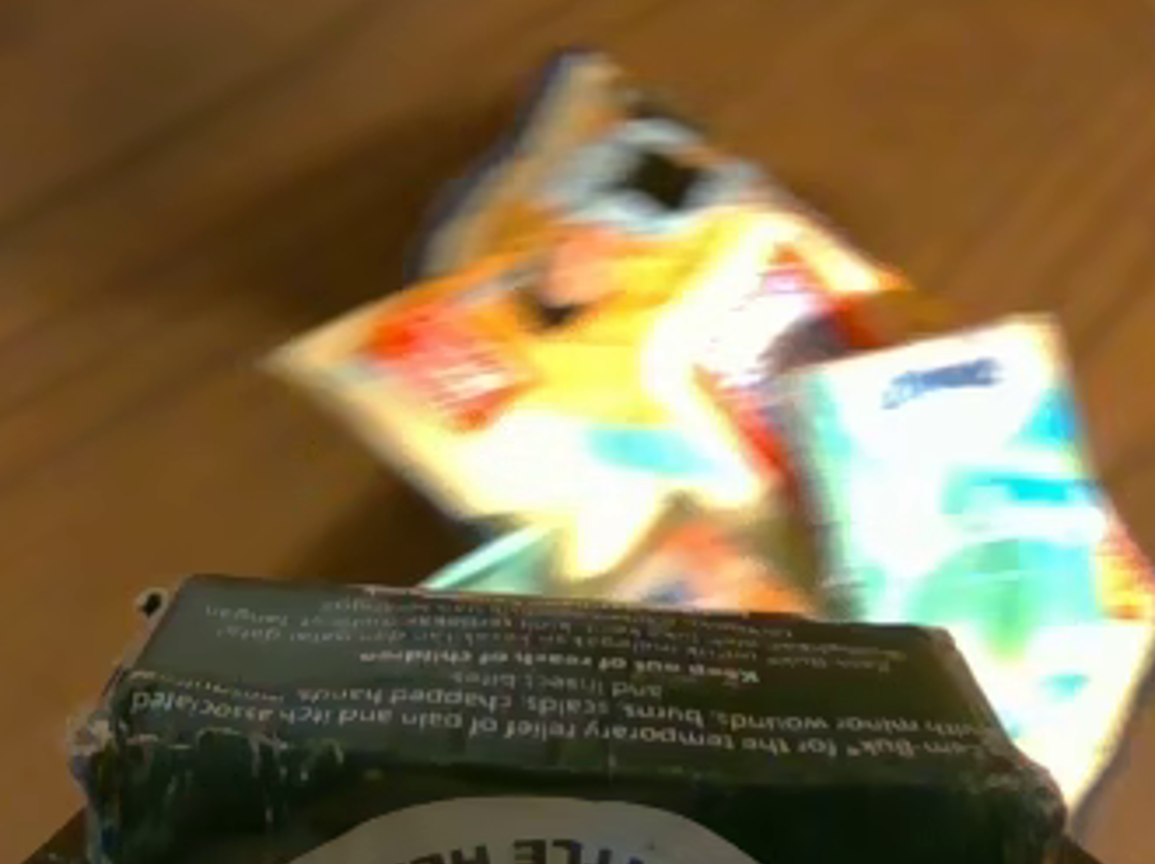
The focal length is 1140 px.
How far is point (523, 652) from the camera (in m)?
0.08
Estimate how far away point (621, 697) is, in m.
0.08
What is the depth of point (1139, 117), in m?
0.33
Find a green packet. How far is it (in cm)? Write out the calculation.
Pixel: (565, 851)
Edge pixels: (89, 839), (1055, 839)
Size in the image = 1055 - 89 = 966 px
Real size ≈ 6.1 cm
Distance from the camera = focal length × real size / size in the image = 1140 × 6.1 / 966 = 7.2 cm
